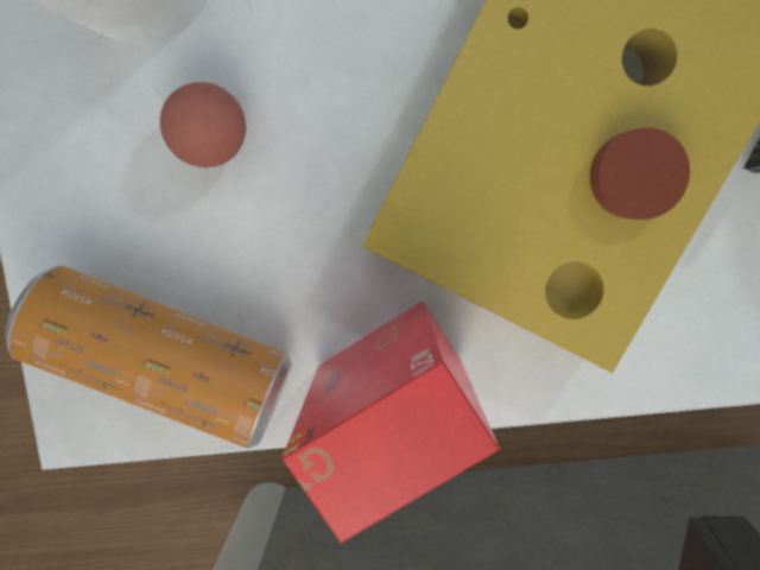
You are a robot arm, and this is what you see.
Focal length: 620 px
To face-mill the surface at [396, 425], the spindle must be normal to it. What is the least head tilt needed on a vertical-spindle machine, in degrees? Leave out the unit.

0

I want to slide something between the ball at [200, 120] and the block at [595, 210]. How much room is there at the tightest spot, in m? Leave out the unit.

0.077

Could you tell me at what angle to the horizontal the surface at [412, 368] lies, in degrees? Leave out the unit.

90

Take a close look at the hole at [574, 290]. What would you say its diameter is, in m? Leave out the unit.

0.029

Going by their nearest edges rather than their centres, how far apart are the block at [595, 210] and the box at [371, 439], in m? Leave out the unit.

0.015

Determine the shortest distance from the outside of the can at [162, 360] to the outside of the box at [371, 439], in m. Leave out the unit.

0.013

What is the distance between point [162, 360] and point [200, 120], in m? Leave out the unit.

0.116

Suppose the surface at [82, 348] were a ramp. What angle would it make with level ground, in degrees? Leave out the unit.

2

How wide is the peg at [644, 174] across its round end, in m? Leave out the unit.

0.042

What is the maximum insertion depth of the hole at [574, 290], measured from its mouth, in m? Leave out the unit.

0.017

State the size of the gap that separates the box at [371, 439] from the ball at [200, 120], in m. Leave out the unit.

0.118

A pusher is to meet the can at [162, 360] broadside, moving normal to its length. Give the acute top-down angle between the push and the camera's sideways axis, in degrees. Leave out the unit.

72

